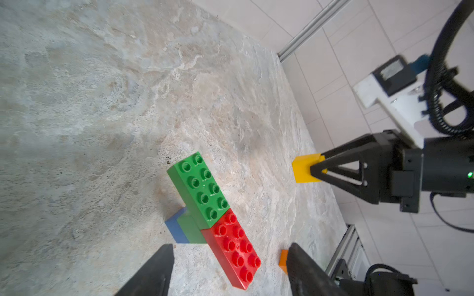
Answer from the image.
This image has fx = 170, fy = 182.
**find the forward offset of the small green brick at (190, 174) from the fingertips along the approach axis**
0.063 meters

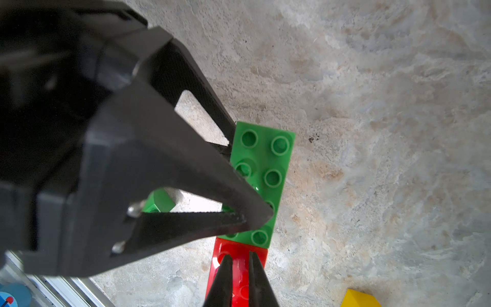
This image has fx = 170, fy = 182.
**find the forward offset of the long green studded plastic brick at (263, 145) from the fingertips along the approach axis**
0.027 meters

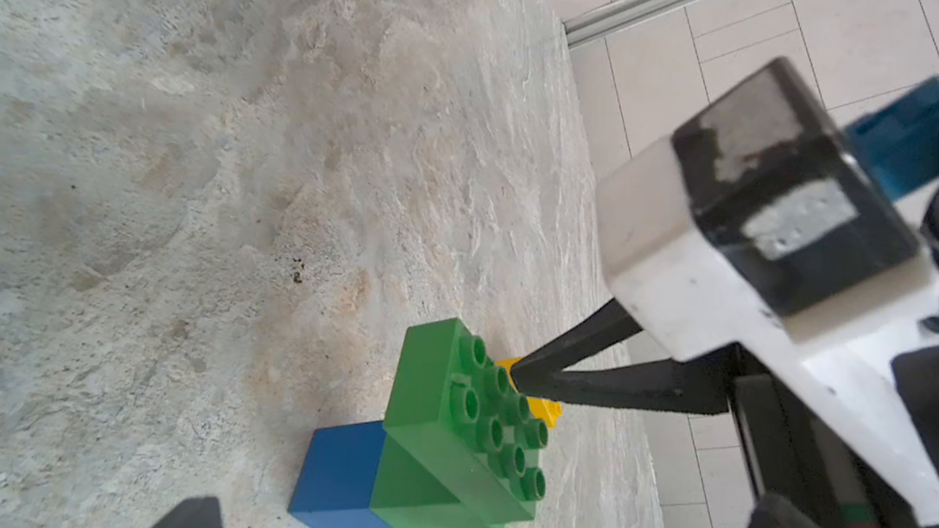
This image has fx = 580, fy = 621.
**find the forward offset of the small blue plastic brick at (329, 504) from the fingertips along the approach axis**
0.072 meters

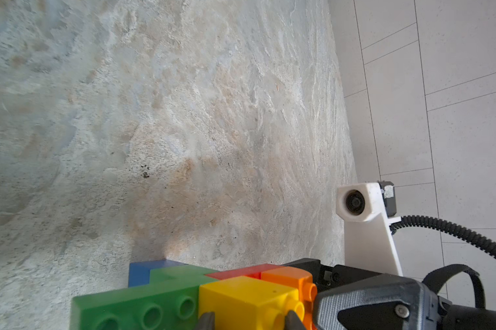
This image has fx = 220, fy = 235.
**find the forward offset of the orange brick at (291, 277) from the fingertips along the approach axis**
0.024 meters

